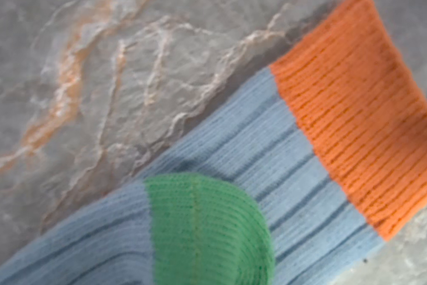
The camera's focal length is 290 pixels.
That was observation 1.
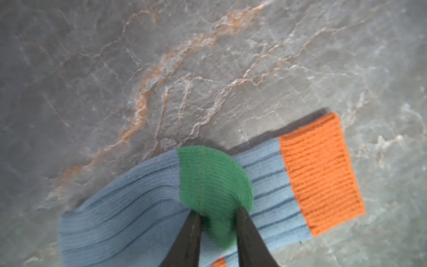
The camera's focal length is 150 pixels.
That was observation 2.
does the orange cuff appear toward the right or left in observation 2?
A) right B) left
A
